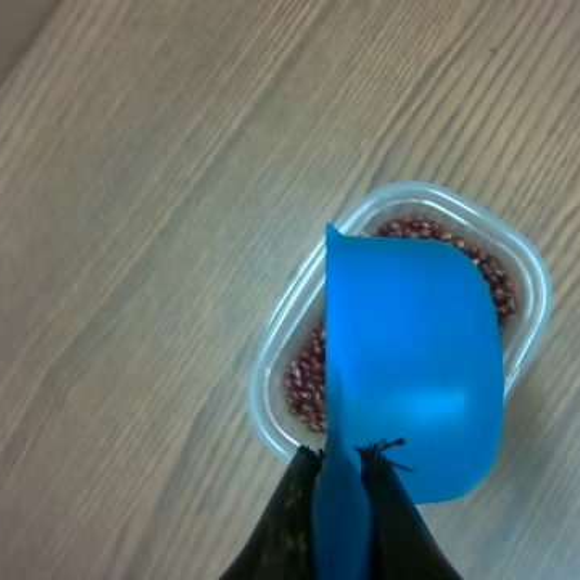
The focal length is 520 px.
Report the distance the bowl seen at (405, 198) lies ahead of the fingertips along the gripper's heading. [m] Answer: Around 0.192 meters
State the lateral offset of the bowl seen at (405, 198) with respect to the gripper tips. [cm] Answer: 2.4 centimeters to the right
